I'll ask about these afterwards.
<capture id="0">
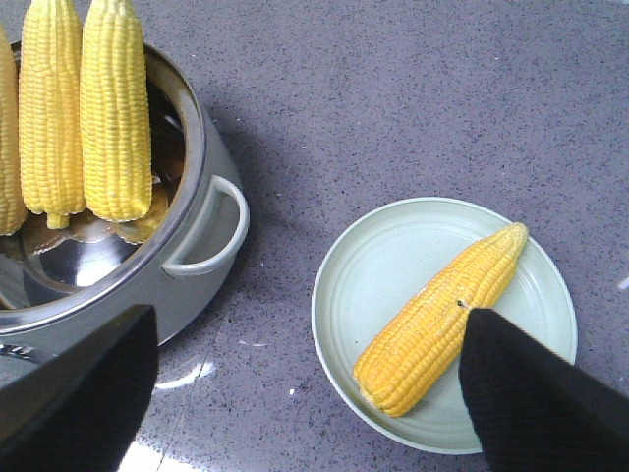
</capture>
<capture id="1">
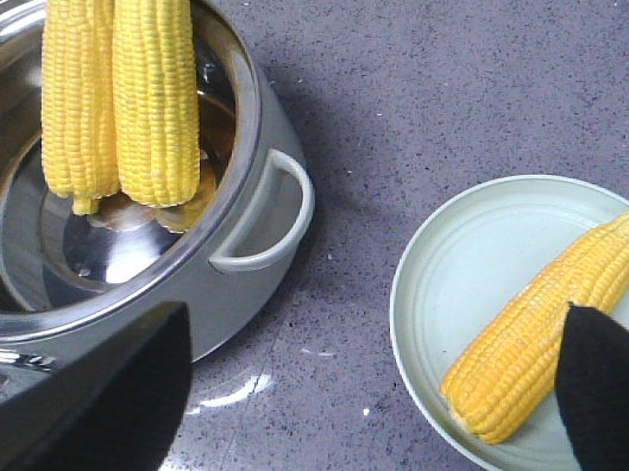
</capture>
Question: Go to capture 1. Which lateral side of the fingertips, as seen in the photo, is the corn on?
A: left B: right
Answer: B

